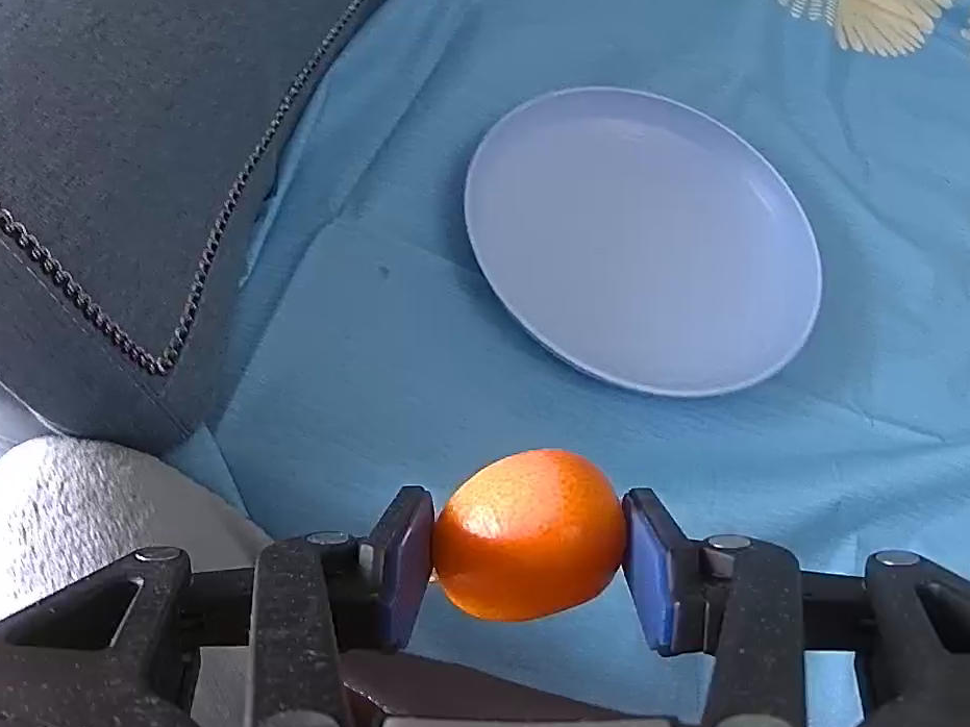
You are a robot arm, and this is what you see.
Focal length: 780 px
[INFO] pixel of the mandarin: (527, 532)
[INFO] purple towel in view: No.
[INFO] blue bedsheet (x, y): (814, 498)
[INFO] can see the plate: Yes.
